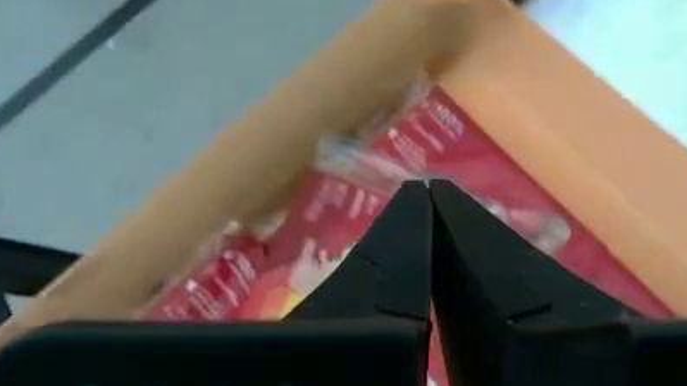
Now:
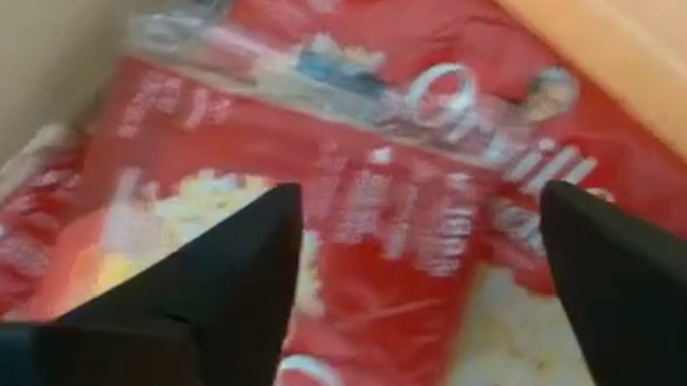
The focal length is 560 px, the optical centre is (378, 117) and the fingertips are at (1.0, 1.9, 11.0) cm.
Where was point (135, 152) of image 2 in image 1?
[315, 229]
